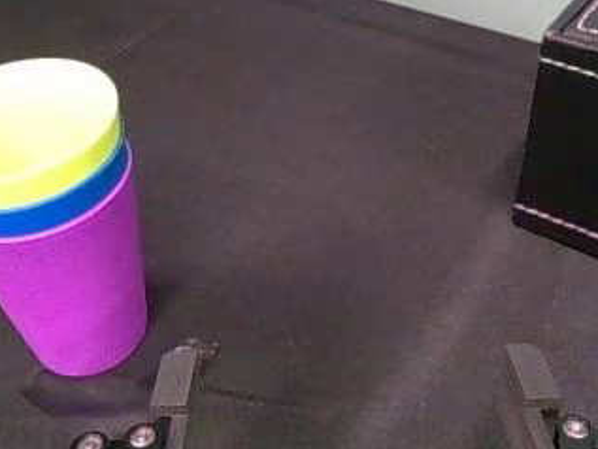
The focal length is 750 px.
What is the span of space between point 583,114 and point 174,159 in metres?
0.195

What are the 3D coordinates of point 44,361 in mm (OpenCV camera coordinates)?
(-94, 50, 280)

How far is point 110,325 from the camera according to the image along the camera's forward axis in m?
0.265

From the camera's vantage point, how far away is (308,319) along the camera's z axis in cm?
29.4

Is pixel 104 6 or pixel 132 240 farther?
pixel 104 6

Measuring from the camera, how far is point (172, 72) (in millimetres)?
427

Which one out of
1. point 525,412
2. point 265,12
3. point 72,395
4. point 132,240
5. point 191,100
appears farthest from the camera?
point 265,12

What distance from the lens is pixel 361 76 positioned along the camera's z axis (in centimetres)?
41.2

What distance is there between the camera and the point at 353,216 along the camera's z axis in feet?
1.094

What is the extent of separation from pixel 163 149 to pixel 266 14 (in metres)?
0.143

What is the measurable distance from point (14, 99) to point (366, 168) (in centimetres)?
17.0

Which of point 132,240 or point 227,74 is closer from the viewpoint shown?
point 132,240

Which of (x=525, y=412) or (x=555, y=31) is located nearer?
(x=525, y=412)

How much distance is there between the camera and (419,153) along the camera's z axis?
1.184 feet

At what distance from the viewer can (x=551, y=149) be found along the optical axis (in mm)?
286

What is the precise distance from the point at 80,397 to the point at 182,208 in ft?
0.329

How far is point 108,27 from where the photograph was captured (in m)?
0.472

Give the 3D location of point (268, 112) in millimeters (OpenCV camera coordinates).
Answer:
(-16, -60, 393)

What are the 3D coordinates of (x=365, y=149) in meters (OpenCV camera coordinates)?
(0.033, -0.037, 0.366)

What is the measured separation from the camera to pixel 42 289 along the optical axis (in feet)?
0.775

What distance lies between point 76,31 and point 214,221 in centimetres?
21.1

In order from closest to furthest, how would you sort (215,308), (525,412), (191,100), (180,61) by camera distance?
(525,412), (215,308), (191,100), (180,61)

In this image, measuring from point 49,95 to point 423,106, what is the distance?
0.208 meters
